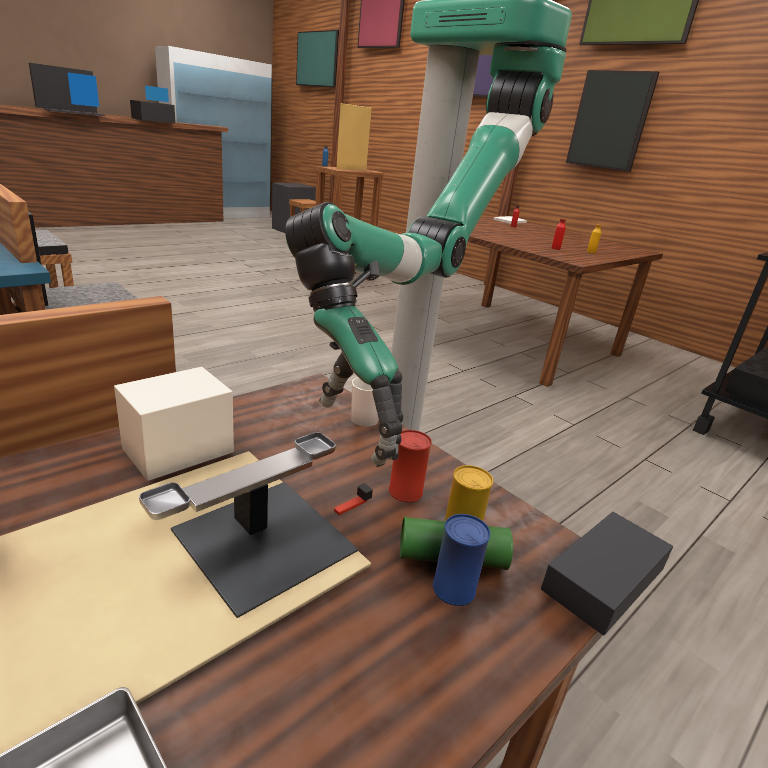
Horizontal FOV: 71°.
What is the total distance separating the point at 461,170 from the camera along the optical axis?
1058 mm

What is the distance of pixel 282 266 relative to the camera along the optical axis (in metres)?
5.171

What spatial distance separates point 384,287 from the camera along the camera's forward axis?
16.055ft

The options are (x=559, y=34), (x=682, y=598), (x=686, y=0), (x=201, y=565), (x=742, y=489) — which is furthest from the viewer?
(x=686, y=0)

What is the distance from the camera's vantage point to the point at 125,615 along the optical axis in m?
0.656

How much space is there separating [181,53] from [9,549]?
6753 millimetres

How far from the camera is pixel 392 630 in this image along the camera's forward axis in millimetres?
688

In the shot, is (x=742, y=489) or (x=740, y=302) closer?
(x=742, y=489)

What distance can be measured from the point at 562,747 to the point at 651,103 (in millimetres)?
4302

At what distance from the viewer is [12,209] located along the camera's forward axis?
71.71 inches

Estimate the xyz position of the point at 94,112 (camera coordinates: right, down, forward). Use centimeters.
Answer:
(-302.0, -283.2, 556.8)

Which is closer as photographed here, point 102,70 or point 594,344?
point 594,344

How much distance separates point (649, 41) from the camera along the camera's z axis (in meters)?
3.840

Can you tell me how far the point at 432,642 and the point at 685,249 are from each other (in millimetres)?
4252

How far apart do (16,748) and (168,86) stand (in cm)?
701.0

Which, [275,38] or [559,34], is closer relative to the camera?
[559,34]

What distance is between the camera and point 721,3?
355.4 cm

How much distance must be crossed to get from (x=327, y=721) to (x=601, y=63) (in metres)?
4.939

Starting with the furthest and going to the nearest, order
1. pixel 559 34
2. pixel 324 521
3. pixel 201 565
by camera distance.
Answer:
pixel 559 34, pixel 324 521, pixel 201 565

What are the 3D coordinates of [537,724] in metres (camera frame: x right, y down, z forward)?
(0.273, 0.606, 0.949)

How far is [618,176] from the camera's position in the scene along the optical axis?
4279mm

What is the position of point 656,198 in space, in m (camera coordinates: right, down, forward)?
(2.099, -1.429, 4.111)

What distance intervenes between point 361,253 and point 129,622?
1.837ft
